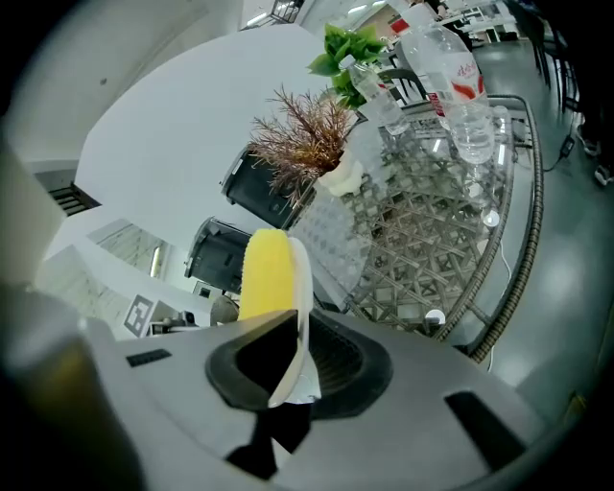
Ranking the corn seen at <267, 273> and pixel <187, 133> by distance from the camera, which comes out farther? pixel <187, 133>
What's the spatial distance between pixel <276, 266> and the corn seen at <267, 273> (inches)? 0.5in
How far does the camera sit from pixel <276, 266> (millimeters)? 124mm
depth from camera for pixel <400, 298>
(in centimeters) 17.9cm
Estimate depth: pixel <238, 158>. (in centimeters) 103.6cm
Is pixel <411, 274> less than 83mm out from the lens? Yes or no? no
